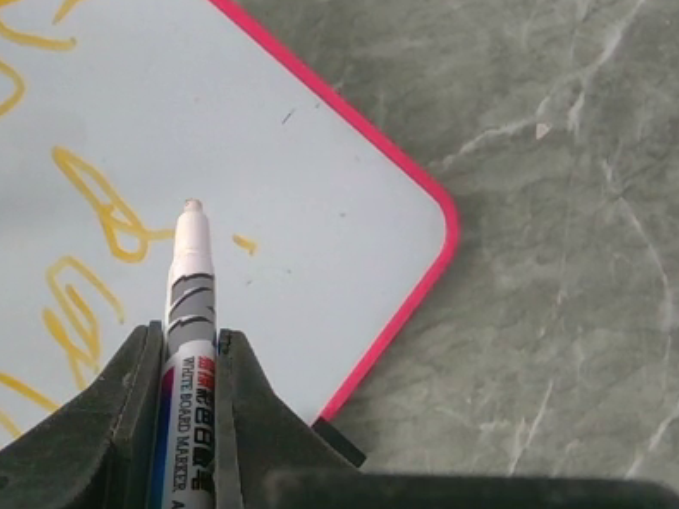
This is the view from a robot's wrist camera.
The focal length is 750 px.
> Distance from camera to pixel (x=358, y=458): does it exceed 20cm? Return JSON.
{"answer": true}
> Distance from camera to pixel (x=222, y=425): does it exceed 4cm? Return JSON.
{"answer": true}
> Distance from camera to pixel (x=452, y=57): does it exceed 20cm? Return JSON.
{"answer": true}
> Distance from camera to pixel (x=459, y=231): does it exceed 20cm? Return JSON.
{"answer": true}
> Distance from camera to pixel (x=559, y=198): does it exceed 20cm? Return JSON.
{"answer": true}
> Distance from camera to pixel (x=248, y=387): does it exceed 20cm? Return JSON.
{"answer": false}
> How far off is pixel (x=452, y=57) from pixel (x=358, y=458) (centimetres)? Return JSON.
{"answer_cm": 21.1}
